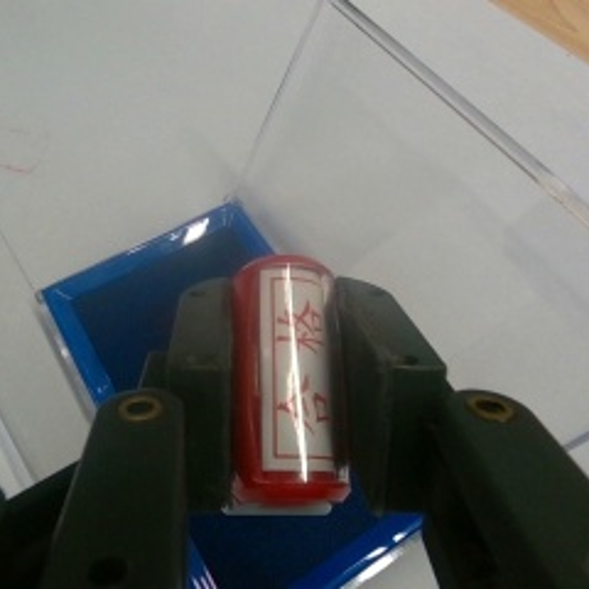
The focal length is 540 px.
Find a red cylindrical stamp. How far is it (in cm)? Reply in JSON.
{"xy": [288, 447], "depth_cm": 8.1}
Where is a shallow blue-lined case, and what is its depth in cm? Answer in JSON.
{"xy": [111, 305], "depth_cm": 19.2}
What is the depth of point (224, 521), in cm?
15.6
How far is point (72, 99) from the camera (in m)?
0.27
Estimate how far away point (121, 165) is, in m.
0.24
